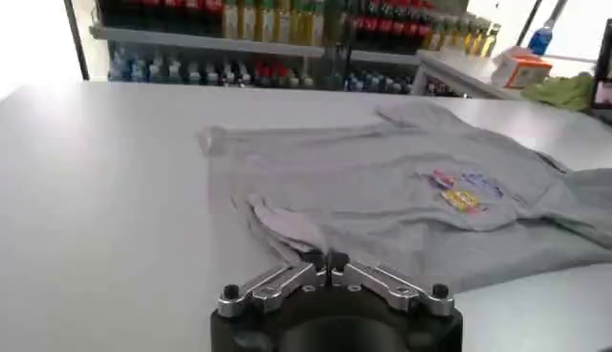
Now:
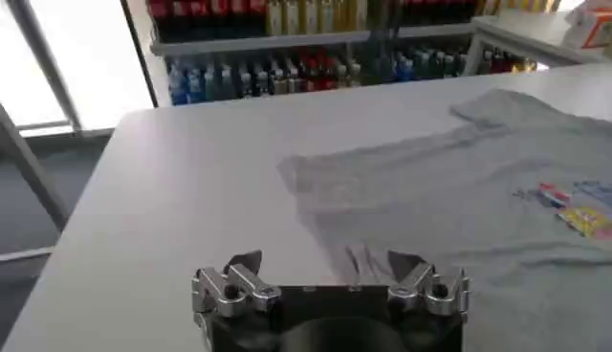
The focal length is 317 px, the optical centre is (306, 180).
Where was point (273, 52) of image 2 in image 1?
[227, 56]
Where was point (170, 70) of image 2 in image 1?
[113, 57]
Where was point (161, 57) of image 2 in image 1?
[103, 42]
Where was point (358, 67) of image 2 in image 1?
[310, 81]
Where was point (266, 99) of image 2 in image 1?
[200, 86]
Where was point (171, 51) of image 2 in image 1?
[114, 36]
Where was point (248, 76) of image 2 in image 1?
[197, 75]
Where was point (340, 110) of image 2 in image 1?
[275, 106]
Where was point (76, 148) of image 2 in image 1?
out of view
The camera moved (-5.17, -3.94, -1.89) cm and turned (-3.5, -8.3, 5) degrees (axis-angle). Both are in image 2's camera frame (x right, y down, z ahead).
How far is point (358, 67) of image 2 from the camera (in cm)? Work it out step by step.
Match in image 1: (310, 81)
Lens distortion: small
Without the rotation = (310, 81) rotated by (3.5, 8.3, -5) degrees = (347, 56)
Disparity in x = 347 - 358 = -11 px
Pixels from centre = 347 - 306 = 41 px
Depth = (focal length * move right - pixels from centre * move ahead) / disparity = (317 * (-5.17) - 41 * (-1.89)) / (-11) = (-1638.89 - (-77.49)) / (-11) = -1561.4 / (-11) = 141.9 cm
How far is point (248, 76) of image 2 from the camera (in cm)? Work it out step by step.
Match in image 1: (197, 75)
Lens distortion: small
Without the rotation = (197, 75) rotated by (3.5, 8.3, -5) degrees = (235, 66)
Disparity in x = 235 - 248 = -13 px
Pixels from centre = 235 - 306 = -71 px
Depth = (focal length * move right - pixels from centre * move ahead) / disparity = (317 * (-5.17) - (-71) * (-1.89)) / (-13) = (-1638.89 - 134.19) / (-13) = -1773.08 / (-13) = 136.4 cm
